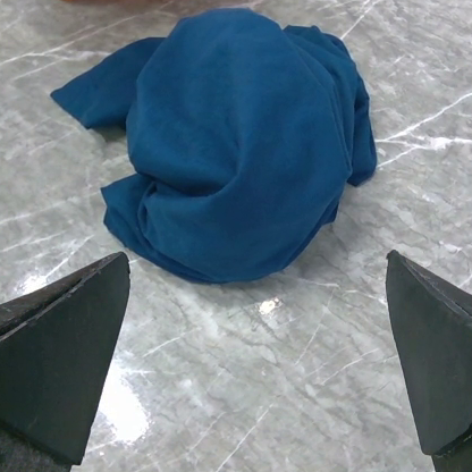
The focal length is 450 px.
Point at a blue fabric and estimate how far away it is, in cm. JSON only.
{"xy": [243, 112], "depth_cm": 28.4}
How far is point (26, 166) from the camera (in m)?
0.422
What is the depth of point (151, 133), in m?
0.316
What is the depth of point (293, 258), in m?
0.341
